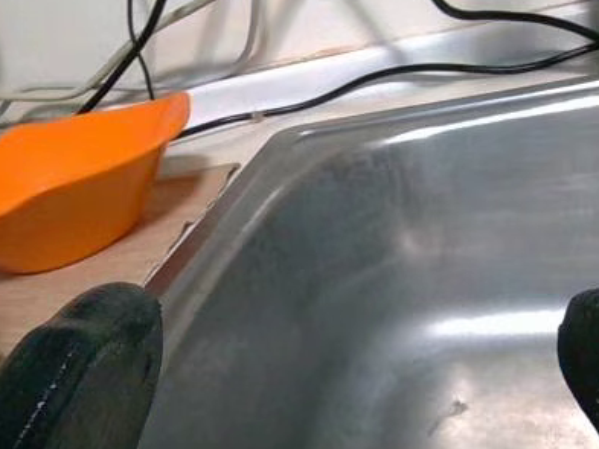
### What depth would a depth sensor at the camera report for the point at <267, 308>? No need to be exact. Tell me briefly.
I'd say 14 in.

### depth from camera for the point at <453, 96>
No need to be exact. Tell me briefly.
Roughly 19 in.

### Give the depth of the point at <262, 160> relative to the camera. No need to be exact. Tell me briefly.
The camera is 18 in from the point at <262, 160>.

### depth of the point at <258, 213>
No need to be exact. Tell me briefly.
About 15 in.

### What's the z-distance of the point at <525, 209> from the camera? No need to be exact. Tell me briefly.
It's 17 in away.

